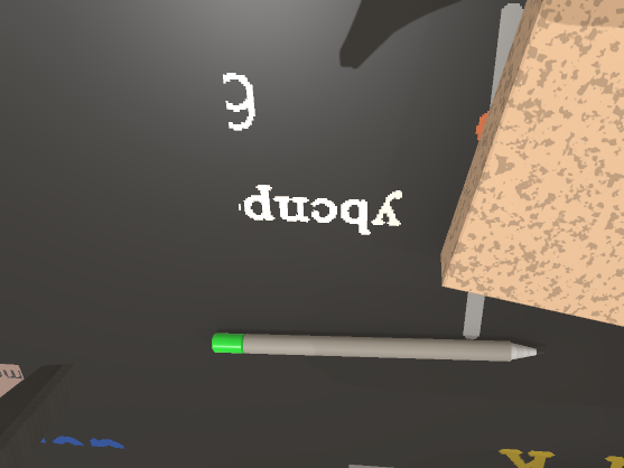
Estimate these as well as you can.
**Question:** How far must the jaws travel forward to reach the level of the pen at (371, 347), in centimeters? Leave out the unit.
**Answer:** 14.8

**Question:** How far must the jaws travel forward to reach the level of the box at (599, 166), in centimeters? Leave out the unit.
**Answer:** 10.7

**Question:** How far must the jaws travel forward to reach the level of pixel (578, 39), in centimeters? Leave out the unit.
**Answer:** 9.9

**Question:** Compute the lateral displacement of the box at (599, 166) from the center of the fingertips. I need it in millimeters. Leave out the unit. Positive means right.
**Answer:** 68

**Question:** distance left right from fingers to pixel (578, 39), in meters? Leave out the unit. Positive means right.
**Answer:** 0.054

